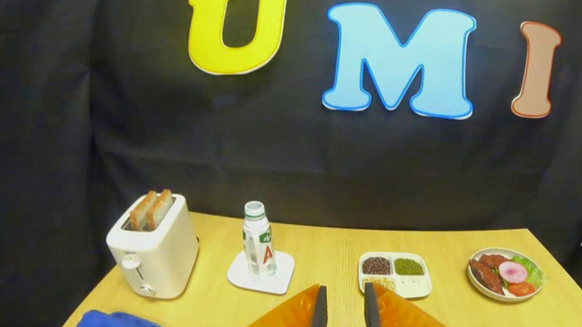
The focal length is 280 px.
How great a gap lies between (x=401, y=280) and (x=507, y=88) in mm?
575

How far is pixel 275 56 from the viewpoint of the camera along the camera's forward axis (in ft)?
1.909

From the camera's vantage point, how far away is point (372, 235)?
0.697 metres

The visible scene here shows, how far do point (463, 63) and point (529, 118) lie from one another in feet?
0.848

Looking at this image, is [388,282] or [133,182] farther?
[133,182]

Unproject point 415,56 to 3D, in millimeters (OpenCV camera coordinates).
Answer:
(257, -270, 528)

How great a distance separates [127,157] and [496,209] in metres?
1.088

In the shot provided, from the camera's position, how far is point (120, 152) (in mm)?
735

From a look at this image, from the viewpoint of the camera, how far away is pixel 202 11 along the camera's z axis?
55.7 centimetres

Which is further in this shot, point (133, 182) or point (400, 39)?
point (133, 182)

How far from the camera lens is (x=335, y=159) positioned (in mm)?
653

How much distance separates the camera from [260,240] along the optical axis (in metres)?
0.474

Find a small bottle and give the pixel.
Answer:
(257, 239)

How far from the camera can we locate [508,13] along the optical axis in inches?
16.78

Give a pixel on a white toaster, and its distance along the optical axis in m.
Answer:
(156, 251), 0.394 m

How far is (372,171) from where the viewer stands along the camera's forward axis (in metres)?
0.651

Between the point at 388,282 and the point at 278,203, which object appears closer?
the point at 388,282

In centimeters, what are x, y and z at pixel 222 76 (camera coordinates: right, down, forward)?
(-16.7, -22.6, 61.5)

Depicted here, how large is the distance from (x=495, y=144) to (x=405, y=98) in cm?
27.9
